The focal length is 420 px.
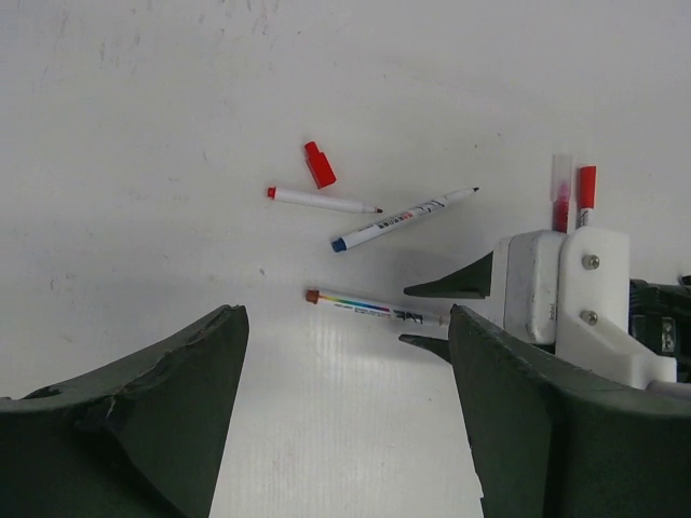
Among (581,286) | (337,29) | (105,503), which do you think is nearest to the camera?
(105,503)

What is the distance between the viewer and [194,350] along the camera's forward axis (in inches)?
3.97

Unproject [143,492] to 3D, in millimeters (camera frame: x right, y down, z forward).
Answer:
(-37, 42, 77)

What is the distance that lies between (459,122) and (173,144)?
0.754 feet

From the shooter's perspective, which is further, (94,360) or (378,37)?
(378,37)

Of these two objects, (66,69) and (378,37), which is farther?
(378,37)

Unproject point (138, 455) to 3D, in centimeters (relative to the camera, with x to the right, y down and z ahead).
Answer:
(-3.7, 3.5, 7.5)

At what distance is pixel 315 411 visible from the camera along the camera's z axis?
1.002ft

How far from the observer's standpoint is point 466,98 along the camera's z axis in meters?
0.364

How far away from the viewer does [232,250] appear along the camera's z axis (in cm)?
30.0

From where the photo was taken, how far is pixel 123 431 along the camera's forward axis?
70mm

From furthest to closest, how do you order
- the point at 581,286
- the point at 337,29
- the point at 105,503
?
the point at 337,29 > the point at 581,286 > the point at 105,503

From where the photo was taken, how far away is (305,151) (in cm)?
32.1

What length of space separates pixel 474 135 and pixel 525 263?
0.235 m

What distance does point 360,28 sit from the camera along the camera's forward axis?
343mm

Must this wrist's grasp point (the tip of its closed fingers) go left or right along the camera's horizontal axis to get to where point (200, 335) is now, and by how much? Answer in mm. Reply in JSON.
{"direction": "left", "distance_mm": 38}

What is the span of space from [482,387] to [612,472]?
5.4cm

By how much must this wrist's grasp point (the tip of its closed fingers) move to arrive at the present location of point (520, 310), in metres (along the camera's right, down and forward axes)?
(0.065, 0.000, 0.008)

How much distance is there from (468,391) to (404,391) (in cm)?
21.1

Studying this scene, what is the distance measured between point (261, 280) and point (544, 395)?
24.8cm

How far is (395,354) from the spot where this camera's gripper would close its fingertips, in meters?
0.188

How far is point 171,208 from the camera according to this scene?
0.291 meters

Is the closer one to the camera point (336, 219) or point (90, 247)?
point (90, 247)

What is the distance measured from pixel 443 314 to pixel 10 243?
30.4 cm

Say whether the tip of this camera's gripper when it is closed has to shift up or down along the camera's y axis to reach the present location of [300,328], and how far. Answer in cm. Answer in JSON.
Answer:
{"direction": "down", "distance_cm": 2.9}

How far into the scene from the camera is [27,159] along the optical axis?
271 millimetres

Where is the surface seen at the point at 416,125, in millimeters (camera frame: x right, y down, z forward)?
(58, -113, 348)
